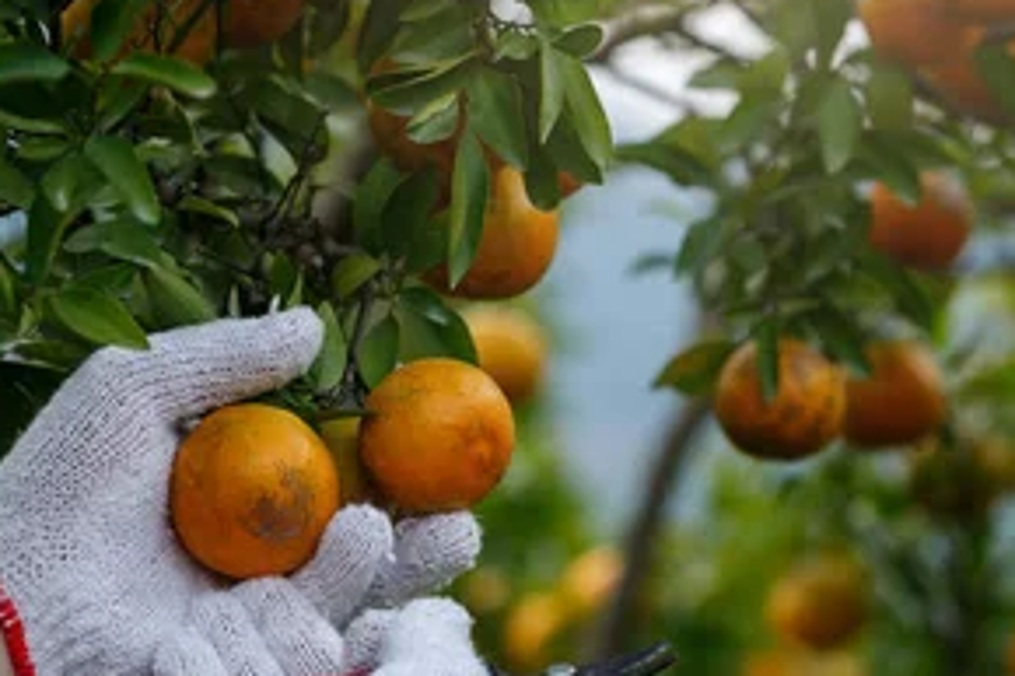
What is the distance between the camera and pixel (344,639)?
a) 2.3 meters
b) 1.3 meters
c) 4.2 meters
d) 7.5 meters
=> b
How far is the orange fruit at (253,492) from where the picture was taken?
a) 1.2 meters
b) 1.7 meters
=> a
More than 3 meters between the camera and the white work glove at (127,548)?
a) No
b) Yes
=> a
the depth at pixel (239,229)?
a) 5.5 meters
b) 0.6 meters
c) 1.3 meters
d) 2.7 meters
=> c
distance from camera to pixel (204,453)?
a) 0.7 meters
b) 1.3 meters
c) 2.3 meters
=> b
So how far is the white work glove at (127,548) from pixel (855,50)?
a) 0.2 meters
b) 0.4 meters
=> b
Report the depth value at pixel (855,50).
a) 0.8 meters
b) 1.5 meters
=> b
